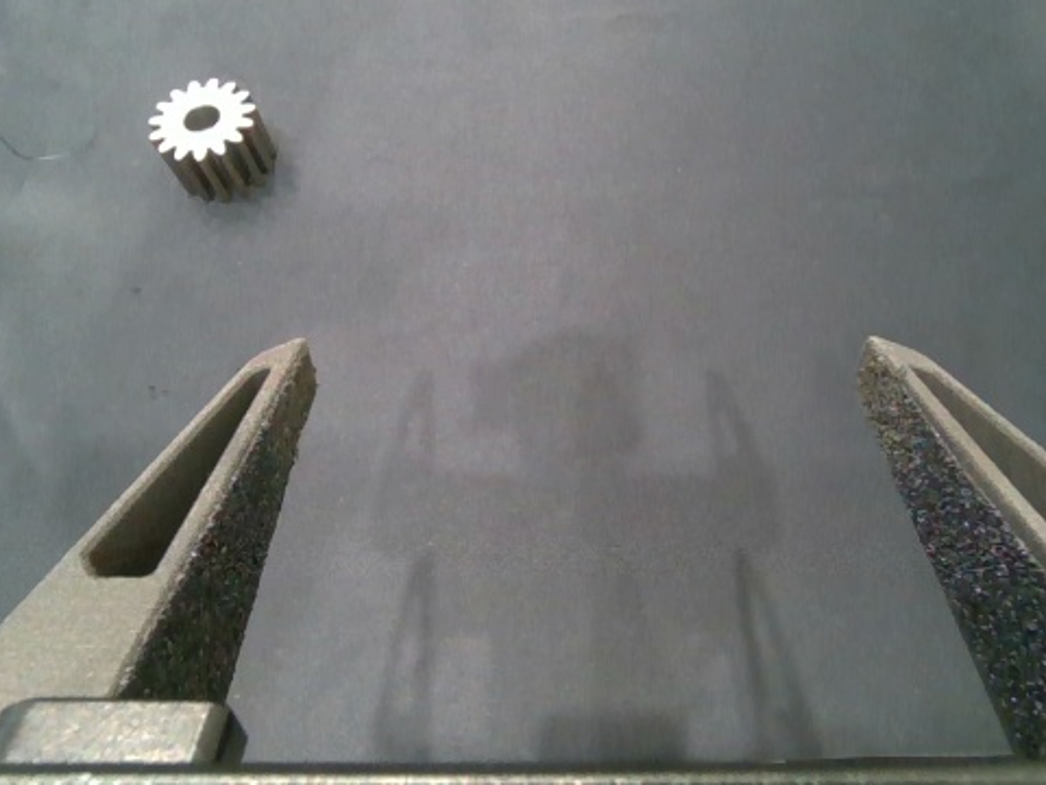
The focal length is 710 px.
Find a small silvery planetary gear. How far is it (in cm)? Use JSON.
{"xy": [212, 140], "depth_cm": 26.8}
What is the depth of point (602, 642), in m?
0.213
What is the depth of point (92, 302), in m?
0.269
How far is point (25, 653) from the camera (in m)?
0.068
